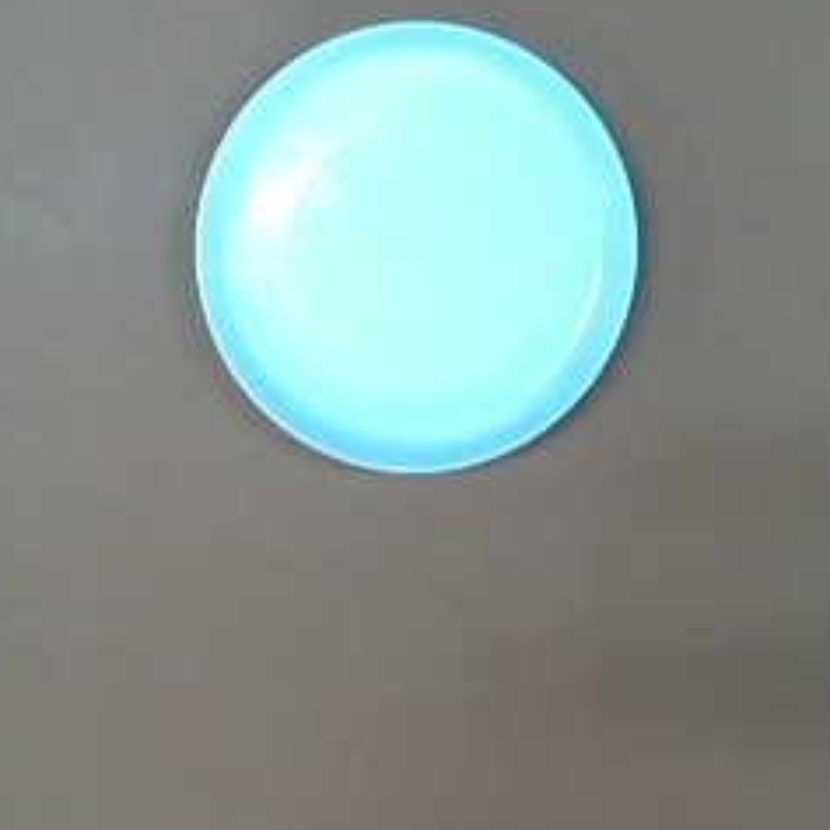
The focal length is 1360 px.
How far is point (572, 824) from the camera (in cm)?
63.2
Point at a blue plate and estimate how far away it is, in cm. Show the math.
Pixel: (422, 201)
Endpoints: (416, 22), (416, 471)
Span in the image = 471 − 22 = 449 px
Physical span ≈ 18.5 cm
Distance = focal length × physical span / span in the image = 1360 × 18.5 / 449 = 56.0 cm
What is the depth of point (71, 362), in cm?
60.1
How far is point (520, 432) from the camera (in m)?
0.58
